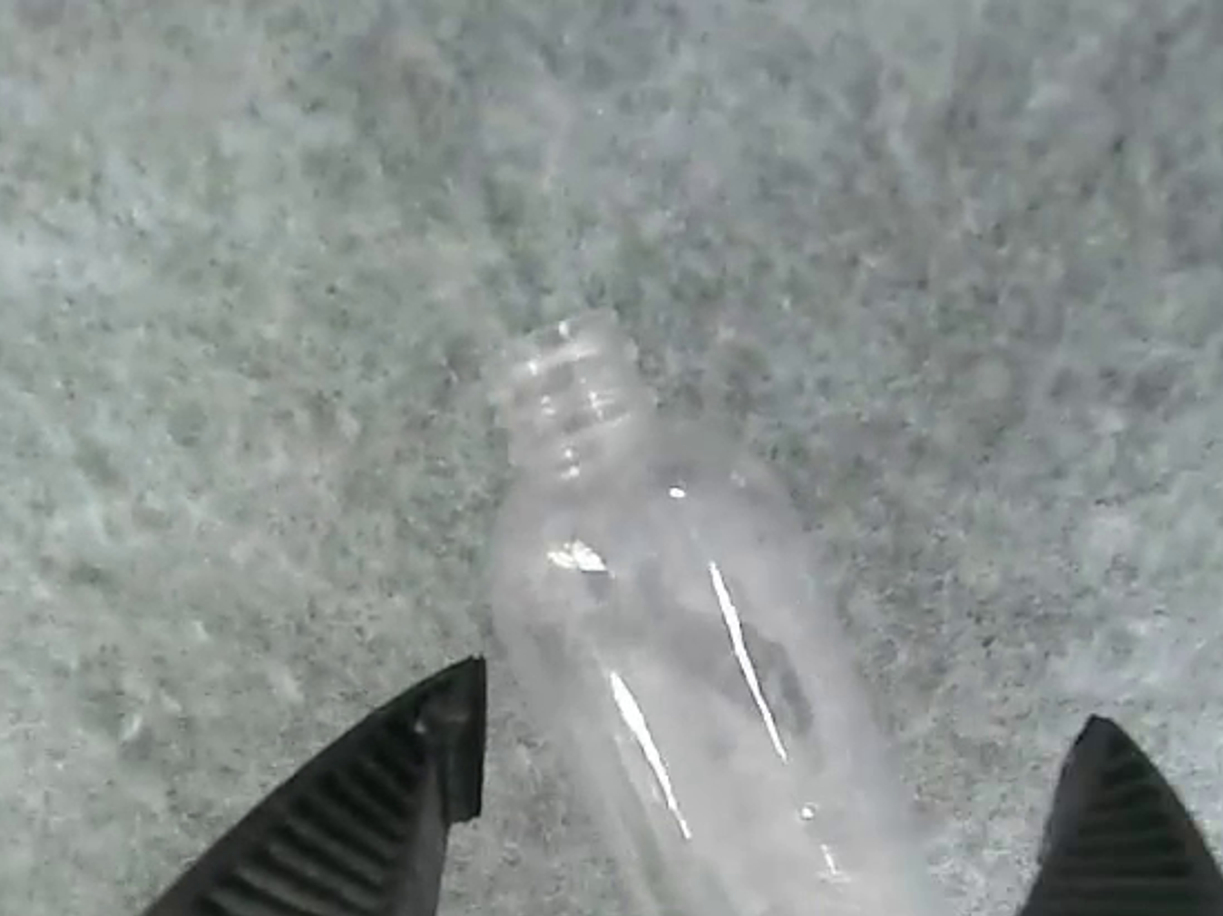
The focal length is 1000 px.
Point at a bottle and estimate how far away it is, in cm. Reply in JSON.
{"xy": [664, 625], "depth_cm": 15.2}
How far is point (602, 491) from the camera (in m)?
0.154
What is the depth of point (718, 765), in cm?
15.9
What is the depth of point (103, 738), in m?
0.165
